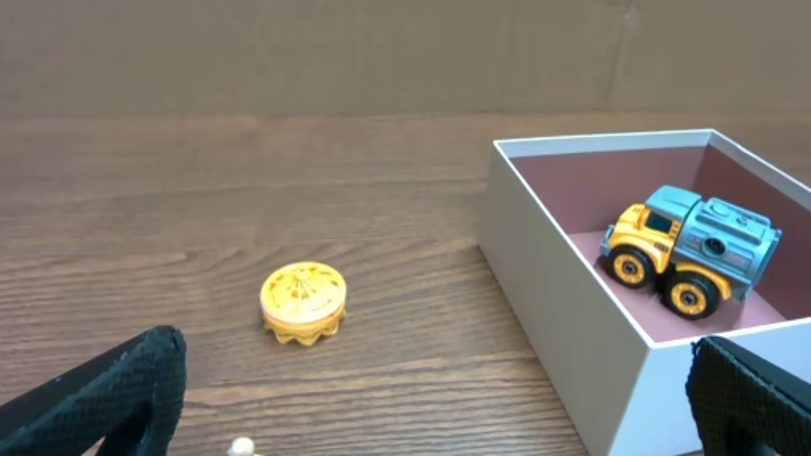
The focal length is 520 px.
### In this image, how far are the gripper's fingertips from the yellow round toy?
Around 9.4 in to the yellow round toy.

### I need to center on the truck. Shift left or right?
Right, judging by the image.

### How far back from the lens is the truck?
It's 13.6 in away.

